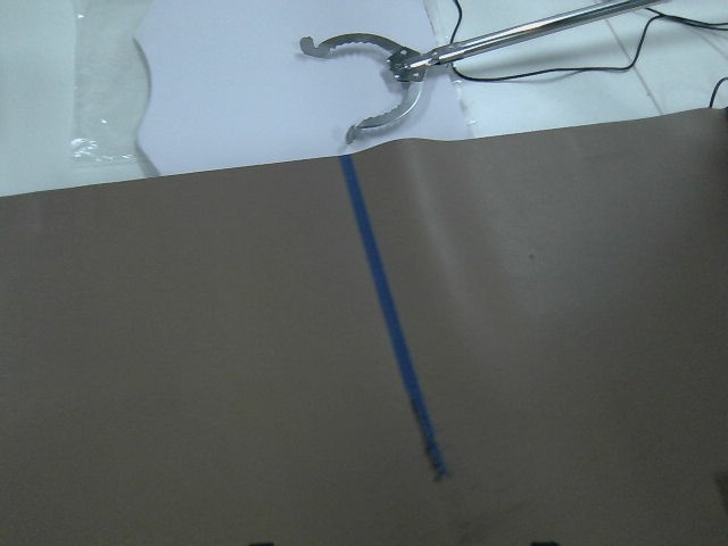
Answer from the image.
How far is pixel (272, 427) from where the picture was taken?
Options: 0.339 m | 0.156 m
0.339 m
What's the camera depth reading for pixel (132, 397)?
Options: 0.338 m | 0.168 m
0.338 m
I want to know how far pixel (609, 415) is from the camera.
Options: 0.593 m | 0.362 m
0.362 m
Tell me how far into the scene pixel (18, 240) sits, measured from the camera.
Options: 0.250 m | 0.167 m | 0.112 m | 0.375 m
0.375 m
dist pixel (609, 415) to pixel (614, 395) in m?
0.016 m
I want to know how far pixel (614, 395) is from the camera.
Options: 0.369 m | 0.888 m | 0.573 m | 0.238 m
0.369 m
